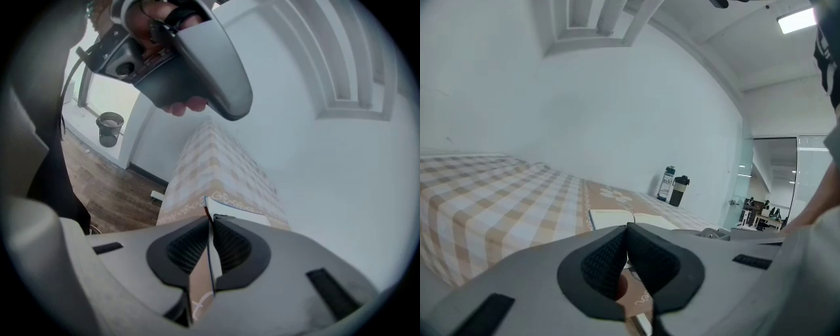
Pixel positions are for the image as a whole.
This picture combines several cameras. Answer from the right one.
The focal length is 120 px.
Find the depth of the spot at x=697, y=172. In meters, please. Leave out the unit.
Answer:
1.156
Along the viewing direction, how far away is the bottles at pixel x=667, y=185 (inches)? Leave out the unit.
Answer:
34.0
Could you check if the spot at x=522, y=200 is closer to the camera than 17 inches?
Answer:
yep
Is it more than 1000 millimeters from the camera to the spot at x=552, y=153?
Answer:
nope
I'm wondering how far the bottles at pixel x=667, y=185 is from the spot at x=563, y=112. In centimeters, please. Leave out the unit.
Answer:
85.9
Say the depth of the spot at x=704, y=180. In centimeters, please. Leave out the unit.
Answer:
122.1
